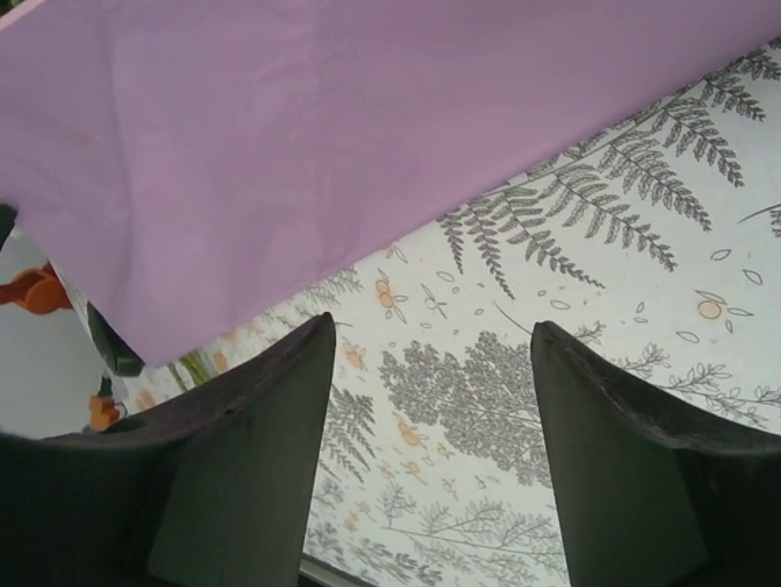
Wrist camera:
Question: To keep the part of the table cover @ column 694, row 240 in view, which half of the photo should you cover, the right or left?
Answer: Left

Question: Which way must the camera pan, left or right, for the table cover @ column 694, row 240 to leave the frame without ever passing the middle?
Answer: Left

